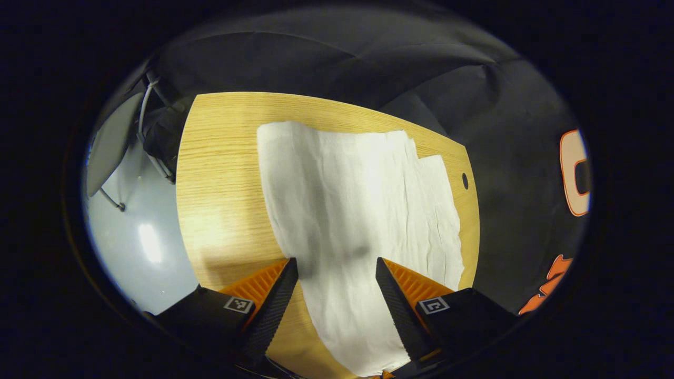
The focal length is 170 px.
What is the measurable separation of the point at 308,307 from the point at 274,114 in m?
0.27

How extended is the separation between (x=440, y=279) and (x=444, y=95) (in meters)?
0.61

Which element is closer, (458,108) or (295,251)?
(295,251)

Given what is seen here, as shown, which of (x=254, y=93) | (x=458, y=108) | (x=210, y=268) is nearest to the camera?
(x=210, y=268)

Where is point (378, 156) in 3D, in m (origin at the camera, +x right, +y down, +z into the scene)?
(0.062, -0.062, 0.236)

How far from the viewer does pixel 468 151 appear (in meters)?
0.46

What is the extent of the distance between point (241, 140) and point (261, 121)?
3.6 centimetres

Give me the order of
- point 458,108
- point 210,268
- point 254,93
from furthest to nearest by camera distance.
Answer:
point 458,108 → point 254,93 → point 210,268

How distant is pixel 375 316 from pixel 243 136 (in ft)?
1.05

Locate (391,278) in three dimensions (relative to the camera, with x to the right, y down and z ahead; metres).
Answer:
(0.042, 0.074, 0.110)

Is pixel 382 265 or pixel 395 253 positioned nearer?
pixel 382 265

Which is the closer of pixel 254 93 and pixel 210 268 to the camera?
pixel 210 268

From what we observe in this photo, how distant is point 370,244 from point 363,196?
0.07 metres

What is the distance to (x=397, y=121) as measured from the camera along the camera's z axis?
0.927 ft

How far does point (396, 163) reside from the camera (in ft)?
0.82

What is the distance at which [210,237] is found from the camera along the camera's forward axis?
0.13 meters

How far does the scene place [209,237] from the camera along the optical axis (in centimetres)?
12.9

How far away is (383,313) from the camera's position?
185mm

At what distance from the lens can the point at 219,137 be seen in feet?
0.48

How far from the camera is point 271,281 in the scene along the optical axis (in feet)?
0.34

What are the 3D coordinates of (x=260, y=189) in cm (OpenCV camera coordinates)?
(-7.9, -0.5, 16.1)

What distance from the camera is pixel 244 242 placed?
0.475ft

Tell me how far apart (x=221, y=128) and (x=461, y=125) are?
2.159 feet
